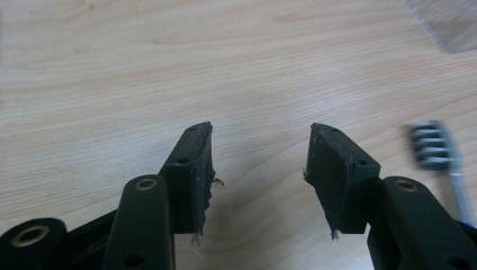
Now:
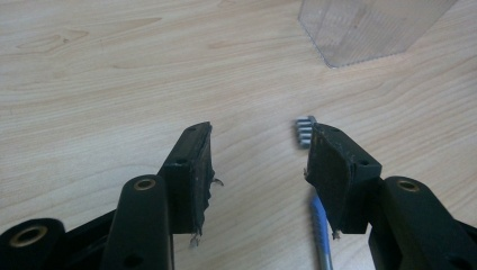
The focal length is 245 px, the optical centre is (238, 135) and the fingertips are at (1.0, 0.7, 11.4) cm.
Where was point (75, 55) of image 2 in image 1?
[104, 25]
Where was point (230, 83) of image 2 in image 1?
[309, 69]
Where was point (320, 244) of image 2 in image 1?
out of view
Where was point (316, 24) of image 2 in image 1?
out of view
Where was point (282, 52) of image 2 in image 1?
[378, 29]
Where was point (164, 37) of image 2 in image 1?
[218, 6]
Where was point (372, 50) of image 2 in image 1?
out of view
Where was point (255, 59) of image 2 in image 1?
[343, 37]
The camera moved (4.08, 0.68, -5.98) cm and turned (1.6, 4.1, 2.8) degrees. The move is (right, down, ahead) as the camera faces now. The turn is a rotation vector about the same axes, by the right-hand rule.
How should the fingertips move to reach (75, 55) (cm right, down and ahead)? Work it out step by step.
Match in image 1: (104, 25)
Lens distortion: small
With the camera's turn undone = (104, 25) rotated by (-1.6, -4.1, -2.8) degrees = (77, 36)
Parallax in y = 36 - 55 = -19 px
Pixels from centre = 36 - 135 = -99 px
Depth = (focal length * move down - pixels from centre * move ahead) / parallax = (245 * 0.68 - (-99) * (-5.98)) / (-19) = (166.6 - 592.02) / (-19) = -425.42 / (-19) = 22.4 cm
Right of the camera = (x - centre x) * depth / focal length = (75 - 238) * 22.4 / 245 = -14.9 cm
Down from the camera = (y - centre y) * depth / focal length = (55 - 135) * 22.4 / 245 = -7.3 cm
Offset = (right, down, depth) - fingertips = (-14.9, -7.3, 22.4) - (1.0, 0.7, 11.4) = (-15.9, -8.0, 11.0) cm
Between the fingers? no
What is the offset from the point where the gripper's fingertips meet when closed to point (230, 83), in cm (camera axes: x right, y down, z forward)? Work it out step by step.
Match in image 1: (309, 69)
Lens distortion: small
With the camera's turn undone = (309, 69) rotated by (-1.6, -4.1, -2.8) degrees = (287, 74)
Parallax in x = 287 - 230 = 57 px
Pixels from centre = 287 - 238 = 49 px
Depth = (focal length * move right - pixels from centre * move ahead) / parallax = (245 * 4.08 - 49 * (-5.98)) / 57 = (999.6 - (-293.02)) / 57 = 1292.62 / 57 = 22.7 cm
Right of the camera = (x - centre x) * depth / focal length = (230 - 238) * 22.7 / 245 = -0.7 cm
Down from the camera = (y - centre y) * depth / focal length = (83 - 135) * 22.7 / 245 = -4.8 cm
Offset = (right, down, depth) - fingertips = (-0.7, -4.8, 22.7) - (1.0, 0.7, 11.4) = (-1.7, -5.5, 11.3) cm
Between the fingers? no
